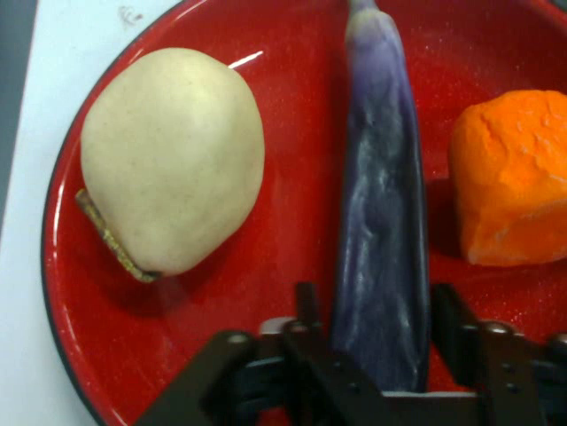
Which one is more in the foreground, the red plate at (x=301, y=133) or pixel (x=62, y=245)?
a. the red plate at (x=301, y=133) b. pixel (x=62, y=245)
Answer: b
Which one is more in the foreground, the carrot chunk at (x=514, y=177) or the eggplant at (x=381, y=177)?
a. the eggplant b. the carrot chunk
Answer: b
Which one is more in the foreground, pixel (x=337, y=128) or the potato at (x=173, y=160)?
a. the potato at (x=173, y=160) b. pixel (x=337, y=128)
Answer: a
Which one is more in the foreground, pixel (x=14, y=69) or pixel (x=167, y=246)?
a. pixel (x=167, y=246) b. pixel (x=14, y=69)
Answer: a
Which one is more in the foreground, pixel (x=161, y=43) or pixel (x=551, y=213)?
a. pixel (x=161, y=43) b. pixel (x=551, y=213)
Answer: b
